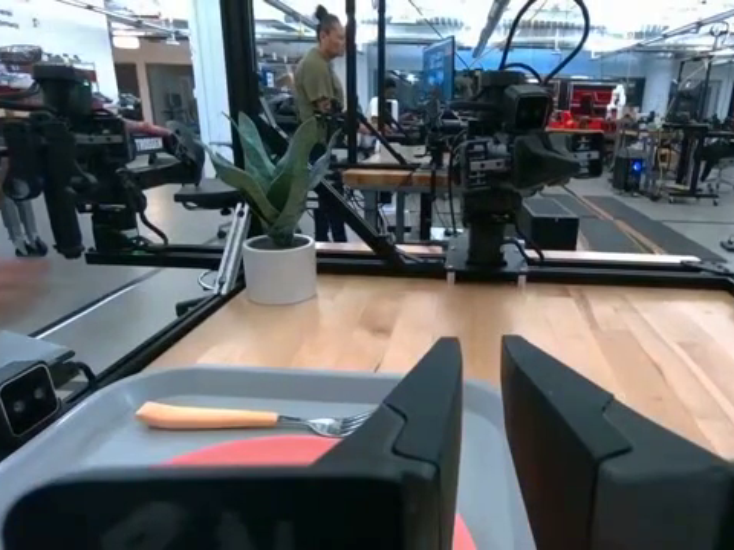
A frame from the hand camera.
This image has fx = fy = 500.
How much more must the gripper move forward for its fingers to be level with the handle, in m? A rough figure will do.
0.23 metres
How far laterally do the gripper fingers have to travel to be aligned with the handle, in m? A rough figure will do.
left by 0.23 metres
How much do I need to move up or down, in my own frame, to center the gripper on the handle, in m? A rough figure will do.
down by 0.19 metres
